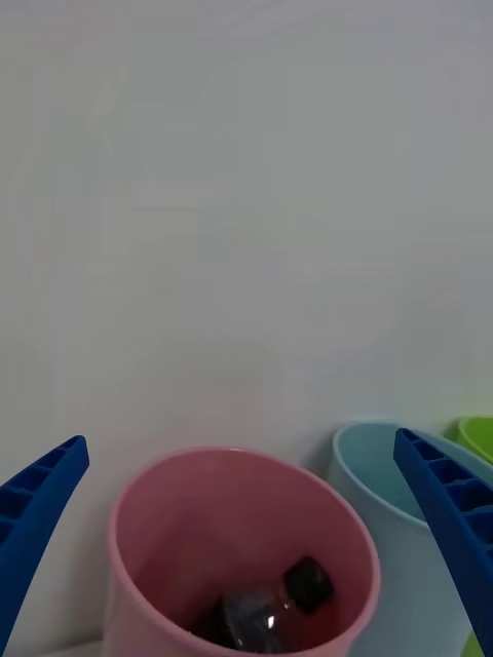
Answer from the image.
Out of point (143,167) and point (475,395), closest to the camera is point (143,167).
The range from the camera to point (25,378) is 29 cm.
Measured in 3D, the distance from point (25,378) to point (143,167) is 17 cm.
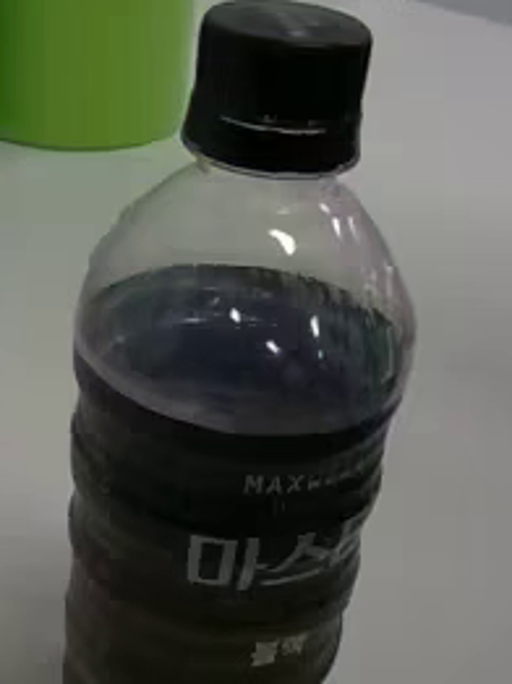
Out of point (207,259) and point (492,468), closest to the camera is point (207,259).
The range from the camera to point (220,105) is 18 cm.
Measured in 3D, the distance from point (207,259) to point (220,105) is 3 cm.
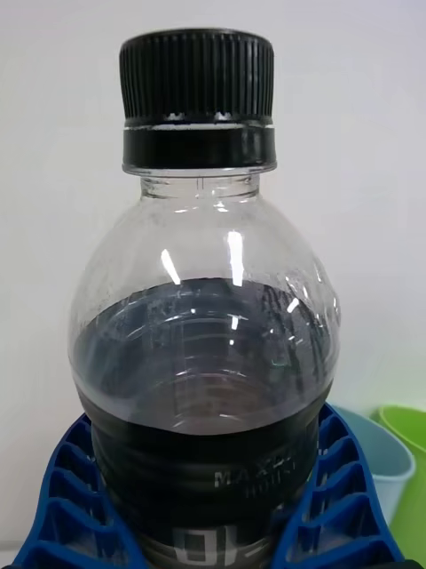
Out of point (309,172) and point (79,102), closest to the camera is point (79,102).
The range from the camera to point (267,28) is 39 cm.
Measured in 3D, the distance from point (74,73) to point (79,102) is 3 cm.
